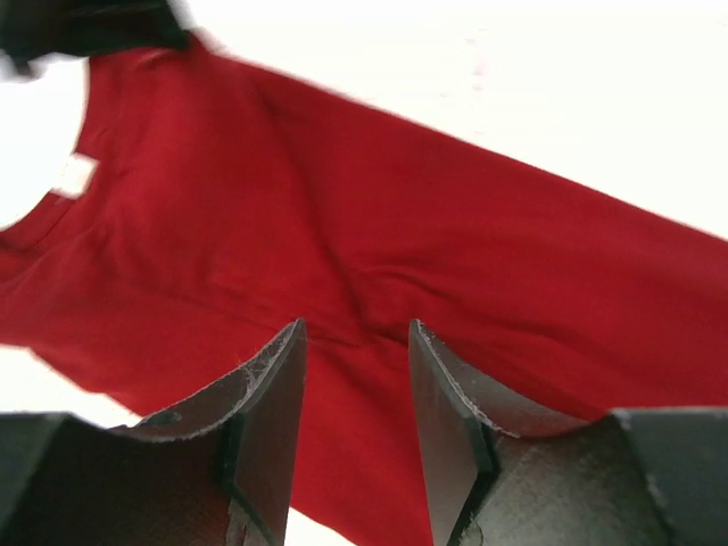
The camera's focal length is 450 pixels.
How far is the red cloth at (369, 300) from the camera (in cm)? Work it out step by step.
True size ≈ 23.3 cm
Edges: (293, 503), (433, 132)
Size in the image = √((433 − 293)² + (503 − 132)²) = 397 px
Depth = focal length × true size ÷ size in the image = 450 × 23.3 ÷ 397 = 26.4 cm
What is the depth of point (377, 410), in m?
0.250
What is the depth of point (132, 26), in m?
0.198
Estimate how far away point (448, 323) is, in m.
0.251
